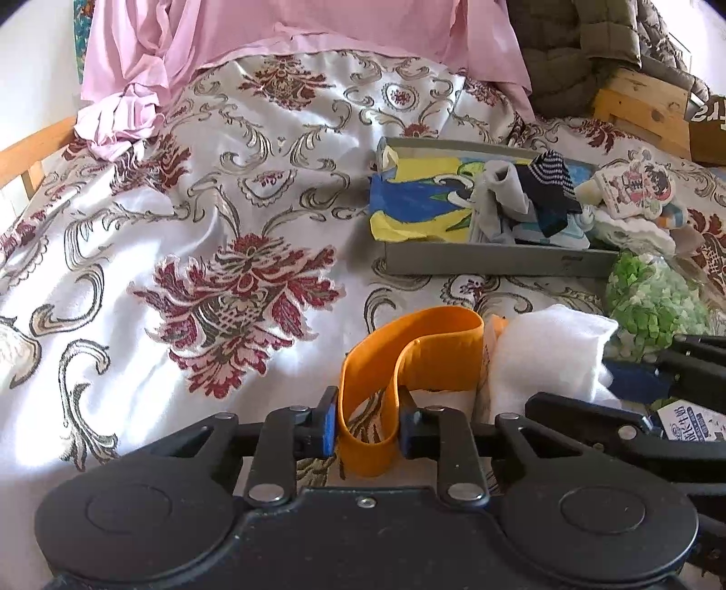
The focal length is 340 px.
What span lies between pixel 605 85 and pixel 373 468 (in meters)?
0.845

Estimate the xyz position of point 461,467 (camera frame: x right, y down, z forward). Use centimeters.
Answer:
(2.0, 3.4, 6.7)

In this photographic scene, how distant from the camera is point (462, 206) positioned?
14.12 inches

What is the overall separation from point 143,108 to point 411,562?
75.9 centimetres

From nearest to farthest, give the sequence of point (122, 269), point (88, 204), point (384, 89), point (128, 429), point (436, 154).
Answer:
point (128, 429)
point (122, 269)
point (88, 204)
point (436, 154)
point (384, 89)

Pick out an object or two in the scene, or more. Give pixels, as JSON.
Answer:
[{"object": "pale wooden crate", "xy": [645, 109]}, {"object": "looped orange band", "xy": [409, 359]}]

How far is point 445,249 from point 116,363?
24.1 centimetres

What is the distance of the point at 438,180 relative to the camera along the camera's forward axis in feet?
1.311

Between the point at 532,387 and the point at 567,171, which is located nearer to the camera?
the point at 532,387

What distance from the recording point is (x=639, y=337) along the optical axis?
0.185m

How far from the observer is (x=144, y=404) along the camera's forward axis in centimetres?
14.7

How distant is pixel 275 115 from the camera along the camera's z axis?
41.9 cm

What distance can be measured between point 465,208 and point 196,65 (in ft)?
2.442

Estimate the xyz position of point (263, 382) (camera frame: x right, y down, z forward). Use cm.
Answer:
(-5.8, 3.9, 17.9)

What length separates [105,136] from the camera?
1.277 feet

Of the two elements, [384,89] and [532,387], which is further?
[384,89]

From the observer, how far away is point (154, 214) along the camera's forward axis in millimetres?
278

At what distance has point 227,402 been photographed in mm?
166
